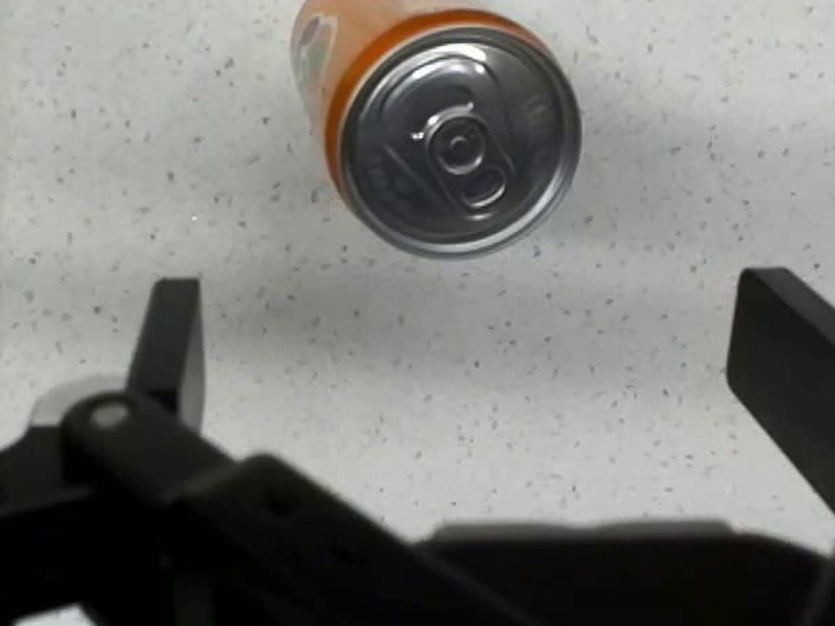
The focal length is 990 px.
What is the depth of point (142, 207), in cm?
32.1
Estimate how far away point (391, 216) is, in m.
0.21
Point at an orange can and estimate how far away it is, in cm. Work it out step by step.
Pixel: (430, 84)
Edge pixels: (362, 218), (487, 9)
Size in the image = sqrt((487 - 362)**2 + (218 - 9)**2) = 244 px
Real size ~ 5.1 cm
Depth = focal length * real size / size in the image = 990 * 5.1 / 244 = 20.7 cm
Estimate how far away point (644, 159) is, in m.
0.33
